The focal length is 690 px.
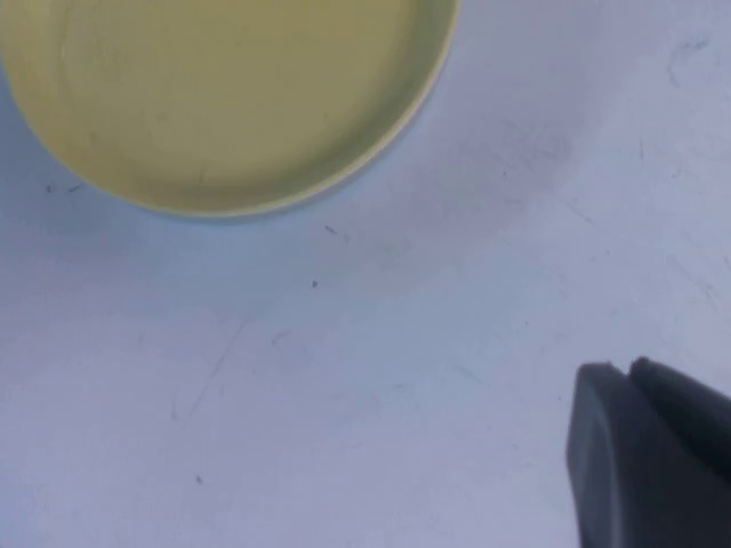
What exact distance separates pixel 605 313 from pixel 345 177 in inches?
4.87

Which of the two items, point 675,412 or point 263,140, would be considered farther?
point 263,140

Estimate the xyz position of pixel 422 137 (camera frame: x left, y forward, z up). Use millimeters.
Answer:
(-30, 315, 66)

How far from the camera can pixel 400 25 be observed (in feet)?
1.040

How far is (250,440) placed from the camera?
29.6 centimetres

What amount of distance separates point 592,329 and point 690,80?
0.396 ft

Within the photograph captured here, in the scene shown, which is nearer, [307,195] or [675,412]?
[675,412]

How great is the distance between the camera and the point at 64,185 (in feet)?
1.077

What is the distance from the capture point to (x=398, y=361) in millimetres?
297

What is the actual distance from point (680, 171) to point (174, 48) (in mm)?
235

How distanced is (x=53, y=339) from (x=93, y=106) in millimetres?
110

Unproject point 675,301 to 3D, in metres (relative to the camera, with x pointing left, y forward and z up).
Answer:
(-0.133, 0.290, -0.008)

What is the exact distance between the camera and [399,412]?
11.51 inches

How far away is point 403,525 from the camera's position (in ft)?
0.930

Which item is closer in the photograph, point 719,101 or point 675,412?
point 675,412

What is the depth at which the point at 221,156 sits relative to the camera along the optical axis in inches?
12.35

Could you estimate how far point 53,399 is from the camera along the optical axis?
1.012 ft

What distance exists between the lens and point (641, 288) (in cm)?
29.3

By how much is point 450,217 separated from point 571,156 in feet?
0.195

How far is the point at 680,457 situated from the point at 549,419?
210 millimetres

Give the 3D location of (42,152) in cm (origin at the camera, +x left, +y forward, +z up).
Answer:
(15.0, 33.4, 6.2)
